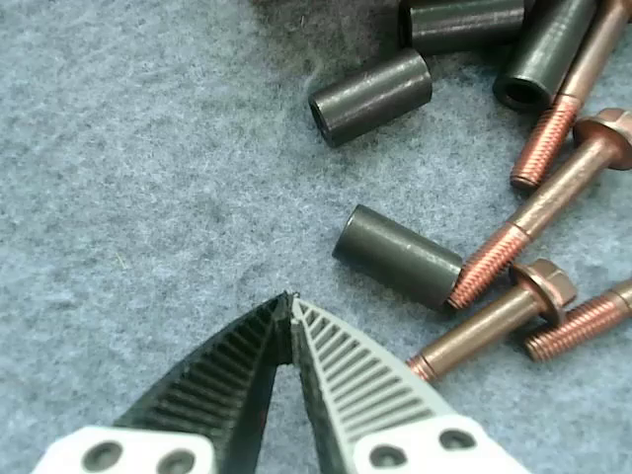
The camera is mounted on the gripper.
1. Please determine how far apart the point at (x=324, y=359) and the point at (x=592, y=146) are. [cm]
9.9 cm
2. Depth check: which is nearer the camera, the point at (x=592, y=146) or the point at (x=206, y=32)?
the point at (x=592, y=146)
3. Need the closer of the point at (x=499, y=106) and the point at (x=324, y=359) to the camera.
the point at (x=324, y=359)
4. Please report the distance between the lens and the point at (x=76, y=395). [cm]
13.7 cm
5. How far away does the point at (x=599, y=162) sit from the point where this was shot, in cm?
12.9 cm
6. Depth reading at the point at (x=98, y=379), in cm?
13.7 cm
